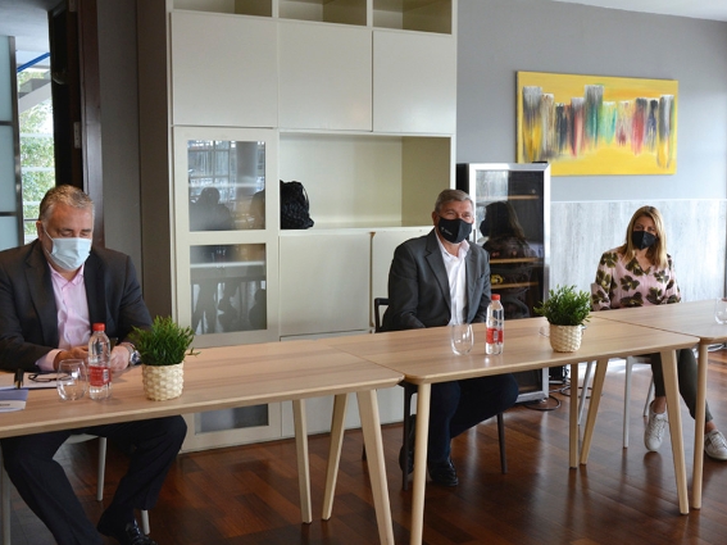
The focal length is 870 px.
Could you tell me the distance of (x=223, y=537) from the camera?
127 inches

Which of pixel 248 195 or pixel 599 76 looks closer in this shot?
pixel 248 195

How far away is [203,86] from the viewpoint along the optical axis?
13.3ft

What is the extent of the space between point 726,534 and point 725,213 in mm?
4110

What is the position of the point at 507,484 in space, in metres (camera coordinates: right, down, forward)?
(0.62, 0.91, 3.74)

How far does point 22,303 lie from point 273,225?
1545 millimetres

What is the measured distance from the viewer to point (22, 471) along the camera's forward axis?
8.59ft

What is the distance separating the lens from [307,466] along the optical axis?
3.34 m

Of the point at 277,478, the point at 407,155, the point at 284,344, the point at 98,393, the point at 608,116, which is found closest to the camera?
the point at 98,393

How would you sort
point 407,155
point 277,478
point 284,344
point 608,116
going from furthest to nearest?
point 608,116
point 407,155
point 277,478
point 284,344

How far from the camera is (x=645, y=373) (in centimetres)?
586

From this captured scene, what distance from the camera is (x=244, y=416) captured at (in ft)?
14.6

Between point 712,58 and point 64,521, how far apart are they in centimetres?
572

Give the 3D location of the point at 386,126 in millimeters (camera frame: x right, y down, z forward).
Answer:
(121, -760, 4543)

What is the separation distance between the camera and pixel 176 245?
4.16 m

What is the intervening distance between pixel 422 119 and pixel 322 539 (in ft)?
7.67

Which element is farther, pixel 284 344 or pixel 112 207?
pixel 112 207

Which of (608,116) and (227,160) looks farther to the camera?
(608,116)

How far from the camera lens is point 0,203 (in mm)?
7180

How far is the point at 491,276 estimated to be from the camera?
5.10 m

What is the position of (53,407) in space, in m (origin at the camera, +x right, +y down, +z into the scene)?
(-0.83, 0.36, 2.39)

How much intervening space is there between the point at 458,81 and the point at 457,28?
0.38 metres

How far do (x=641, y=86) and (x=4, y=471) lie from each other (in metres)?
4.88
